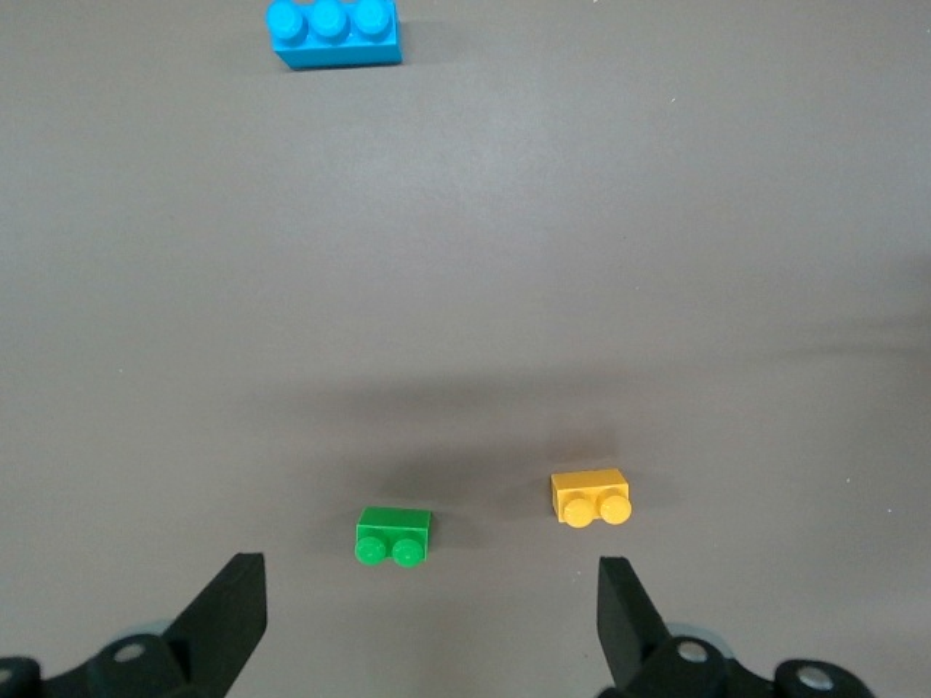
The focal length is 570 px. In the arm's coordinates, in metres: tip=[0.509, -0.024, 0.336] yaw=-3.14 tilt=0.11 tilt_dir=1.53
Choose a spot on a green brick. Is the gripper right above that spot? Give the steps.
Green brick: at (394, 537)
Spot straight below the gripper: (460, 348)
Gap right in the picture ~ -0.058 m
Gap up in the picture ~ -0.158 m
Picture right, in the arm's axes = (cos(yaw), sin(yaw)) = (cos(-3.14), sin(-3.14)) = (-1.000, -0.002)
Picture up, in the arm's axes = (-sin(yaw), cos(yaw)) = (0.002, -1.000)
Move = gap right * picture right + gap up * picture up = -0.058 * (-1.000, -0.002) + (-0.158) * (0.002, -1.000) = (0.058, 0.158) m
New position = tip + move = (0.509, -0.024) + (0.058, 0.158) = (0.567, 0.134) m
Distance to move = sqrt(0.058**2 + 0.158**2) = 0.168 m
Lined up (within 0.02 m)? 0.168 >= 0.02, so no
